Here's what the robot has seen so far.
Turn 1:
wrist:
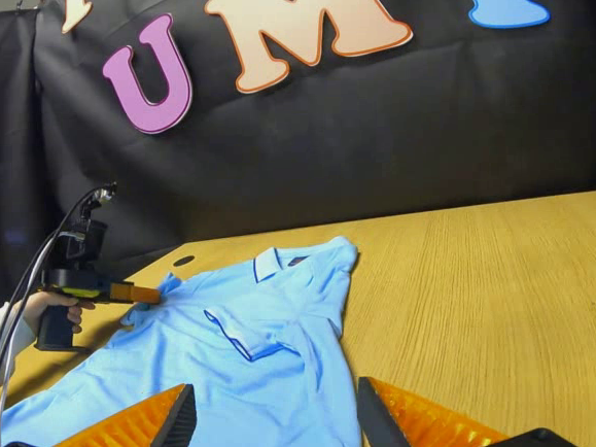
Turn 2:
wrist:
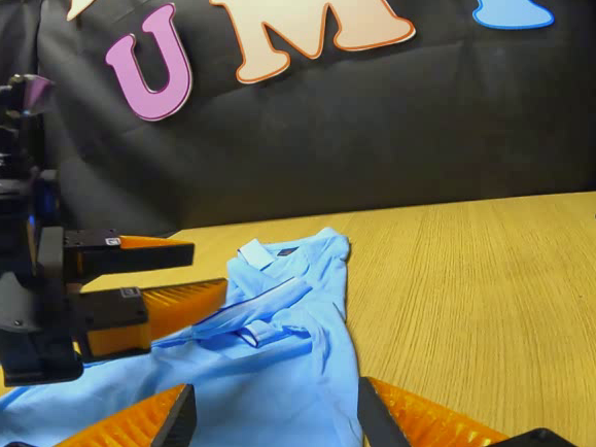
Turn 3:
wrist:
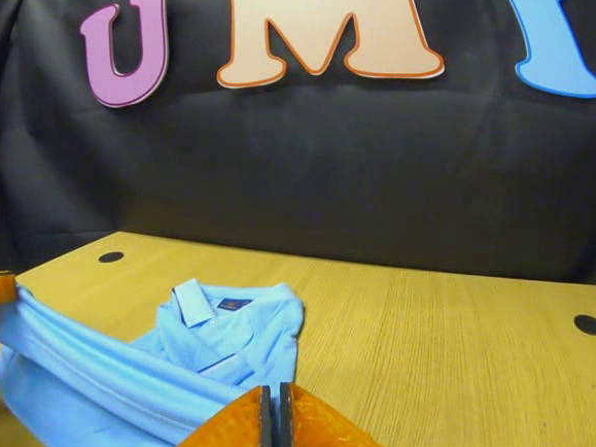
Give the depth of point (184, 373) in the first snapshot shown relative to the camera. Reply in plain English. It's 0.299 m away.
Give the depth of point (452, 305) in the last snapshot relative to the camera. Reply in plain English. 0.412 m.
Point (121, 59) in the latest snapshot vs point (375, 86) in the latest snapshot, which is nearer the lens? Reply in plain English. Closer: point (375, 86) in the latest snapshot
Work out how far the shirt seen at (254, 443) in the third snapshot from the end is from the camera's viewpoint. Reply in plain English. That's 0.194 m.
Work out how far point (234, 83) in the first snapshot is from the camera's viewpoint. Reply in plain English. 0.609 m.
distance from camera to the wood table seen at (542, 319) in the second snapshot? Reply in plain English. It's 0.227 m away.
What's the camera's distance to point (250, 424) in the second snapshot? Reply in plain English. Somewhere near 0.204 m.
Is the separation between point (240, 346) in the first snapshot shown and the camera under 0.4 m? Yes.
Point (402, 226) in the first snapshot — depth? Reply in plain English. I'd estimate 0.551 m.
